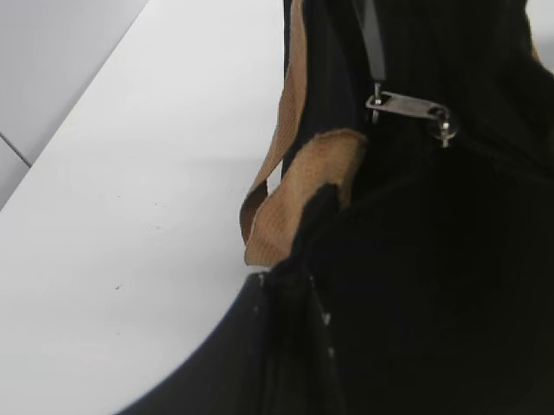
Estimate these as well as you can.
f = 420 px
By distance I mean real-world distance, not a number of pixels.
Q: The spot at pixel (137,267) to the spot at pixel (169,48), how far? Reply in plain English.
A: Roughly 321 mm in a straight line.
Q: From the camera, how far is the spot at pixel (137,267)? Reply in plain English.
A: 333 mm from the camera.
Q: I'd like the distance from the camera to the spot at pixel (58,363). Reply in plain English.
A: Roughly 295 mm from the viewpoint.
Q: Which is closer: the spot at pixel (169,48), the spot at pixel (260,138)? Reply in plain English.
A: It's the spot at pixel (260,138).
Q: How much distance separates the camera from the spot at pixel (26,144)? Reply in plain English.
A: Roughly 444 mm.
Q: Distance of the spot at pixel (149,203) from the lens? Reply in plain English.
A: Looks like 375 mm.
